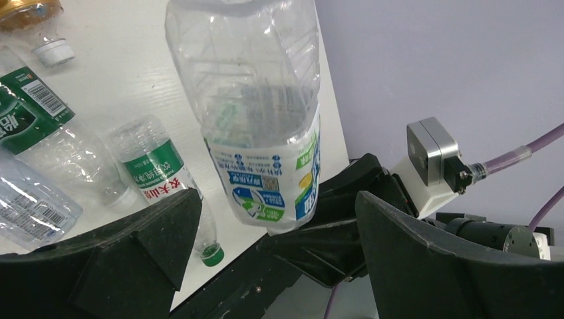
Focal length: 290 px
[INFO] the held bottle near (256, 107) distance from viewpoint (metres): 0.142
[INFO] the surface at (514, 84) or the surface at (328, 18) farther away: surface at (328, 18)
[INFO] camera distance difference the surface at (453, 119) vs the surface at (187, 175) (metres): 0.318
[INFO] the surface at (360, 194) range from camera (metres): 0.140
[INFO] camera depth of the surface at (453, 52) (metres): 0.633
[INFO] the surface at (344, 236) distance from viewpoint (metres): 0.230
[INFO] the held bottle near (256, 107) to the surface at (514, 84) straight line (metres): 0.685
